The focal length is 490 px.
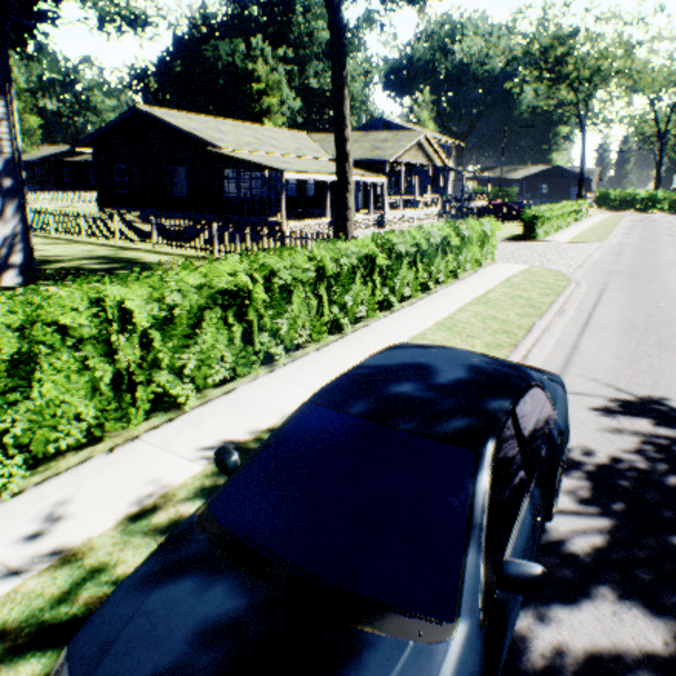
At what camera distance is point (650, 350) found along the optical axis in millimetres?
9367

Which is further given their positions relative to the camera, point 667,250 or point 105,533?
point 667,250

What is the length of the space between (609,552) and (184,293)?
537 centimetres

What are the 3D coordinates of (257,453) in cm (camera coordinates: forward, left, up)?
(338, 51, -75)

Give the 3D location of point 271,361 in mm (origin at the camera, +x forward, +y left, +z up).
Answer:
(8269, 1056, -346)

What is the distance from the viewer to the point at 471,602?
2.45m

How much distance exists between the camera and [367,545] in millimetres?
2698

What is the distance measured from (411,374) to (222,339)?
4.07m

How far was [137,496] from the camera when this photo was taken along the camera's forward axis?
501 cm

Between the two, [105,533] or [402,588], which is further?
[105,533]

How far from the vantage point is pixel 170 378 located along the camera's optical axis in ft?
21.7

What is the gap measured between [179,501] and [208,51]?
6838 centimetres

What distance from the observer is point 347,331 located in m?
10.0

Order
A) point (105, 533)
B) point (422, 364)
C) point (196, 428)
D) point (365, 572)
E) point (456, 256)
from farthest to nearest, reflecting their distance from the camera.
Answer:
point (456, 256) → point (196, 428) → point (105, 533) → point (422, 364) → point (365, 572)

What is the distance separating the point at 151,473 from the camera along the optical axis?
17.6 feet

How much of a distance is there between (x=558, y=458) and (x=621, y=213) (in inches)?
2747

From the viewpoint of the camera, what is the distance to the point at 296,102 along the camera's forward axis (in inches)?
2586

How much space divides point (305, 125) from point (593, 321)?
60.0m

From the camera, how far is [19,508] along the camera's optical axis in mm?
4867

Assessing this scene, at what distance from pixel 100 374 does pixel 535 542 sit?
4683 mm

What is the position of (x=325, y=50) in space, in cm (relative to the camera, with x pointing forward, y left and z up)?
(6256, 152, 3820)

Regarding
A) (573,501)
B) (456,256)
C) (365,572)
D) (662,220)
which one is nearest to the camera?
(365,572)

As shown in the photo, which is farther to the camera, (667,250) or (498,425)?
(667,250)
